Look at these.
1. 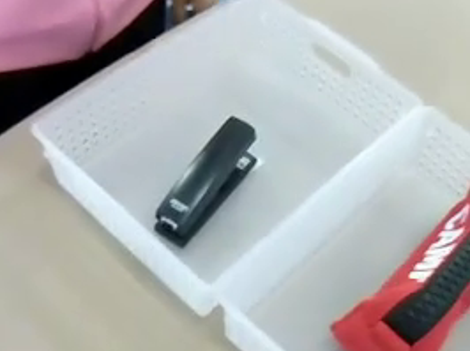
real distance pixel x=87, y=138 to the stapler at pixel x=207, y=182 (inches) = 4.9
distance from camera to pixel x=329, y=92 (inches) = 25.8
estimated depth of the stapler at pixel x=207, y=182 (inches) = 21.3
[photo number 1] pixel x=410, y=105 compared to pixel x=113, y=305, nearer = pixel x=113, y=305
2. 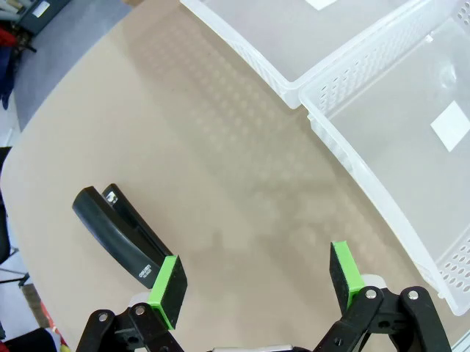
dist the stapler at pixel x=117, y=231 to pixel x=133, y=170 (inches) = 3.2
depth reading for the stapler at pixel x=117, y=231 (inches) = 8.7
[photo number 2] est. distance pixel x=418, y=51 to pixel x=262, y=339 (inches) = 13.7
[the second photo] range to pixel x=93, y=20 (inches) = 61.2
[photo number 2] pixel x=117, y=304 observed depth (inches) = 10.5
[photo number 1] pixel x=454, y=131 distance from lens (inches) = 22.6
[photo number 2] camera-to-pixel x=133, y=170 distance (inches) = 11.0
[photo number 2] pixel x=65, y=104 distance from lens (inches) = 12.4
